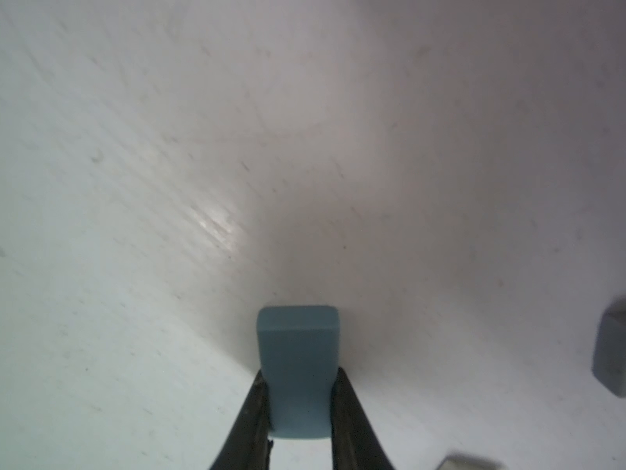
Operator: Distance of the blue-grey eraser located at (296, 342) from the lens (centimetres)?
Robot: Roughly 7.9 centimetres from the viewpoint.
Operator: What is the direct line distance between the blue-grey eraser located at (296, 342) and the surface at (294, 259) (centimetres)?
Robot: ~2.3 centimetres
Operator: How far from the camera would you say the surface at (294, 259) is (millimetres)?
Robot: 78 millimetres or so.
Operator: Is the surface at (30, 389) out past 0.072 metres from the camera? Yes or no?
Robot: yes
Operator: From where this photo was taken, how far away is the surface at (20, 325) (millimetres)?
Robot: It's roughly 85 millimetres from the lens.
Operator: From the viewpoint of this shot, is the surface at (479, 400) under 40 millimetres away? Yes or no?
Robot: no
